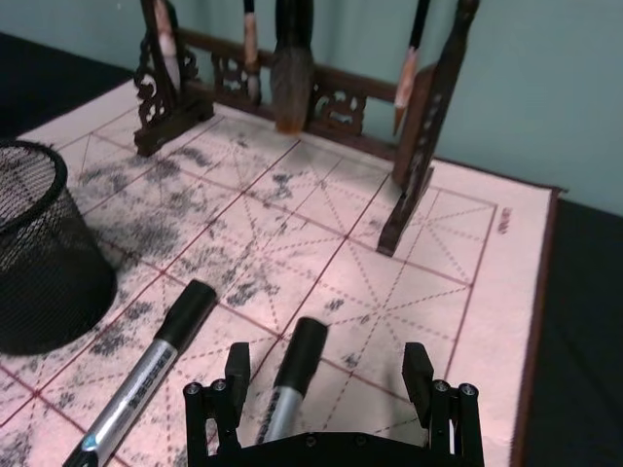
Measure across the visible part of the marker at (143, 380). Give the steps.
Physical span ≈ 1.6 cm
Endpoints: (131, 372), (155, 389)
Span in the image = sqrt((155 - 131)^2 + (389 - 372)^2) = 29 px
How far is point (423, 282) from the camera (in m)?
0.279
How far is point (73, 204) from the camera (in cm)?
21.9
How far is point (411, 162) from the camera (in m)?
0.271
